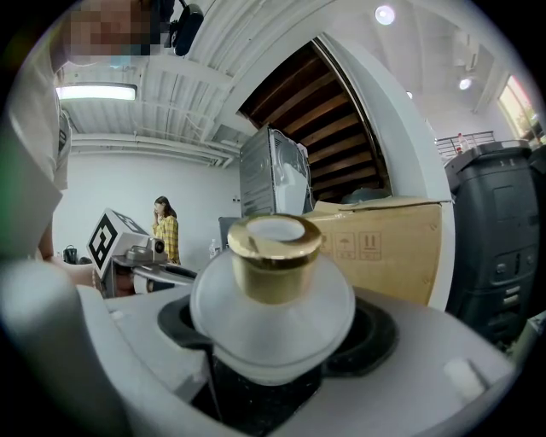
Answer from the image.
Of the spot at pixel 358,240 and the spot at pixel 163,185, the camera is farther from the spot at pixel 163,185.
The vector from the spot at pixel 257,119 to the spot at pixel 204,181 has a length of 1.59 metres.
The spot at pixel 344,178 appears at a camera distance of 2.08 metres.
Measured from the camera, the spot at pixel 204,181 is 2.43 metres away.
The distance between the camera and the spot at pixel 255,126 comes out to 1.68 metres.
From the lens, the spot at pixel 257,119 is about 1.68 metres away.
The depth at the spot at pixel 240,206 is 2.88 metres.
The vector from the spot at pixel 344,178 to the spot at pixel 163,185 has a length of 3.28 metres.
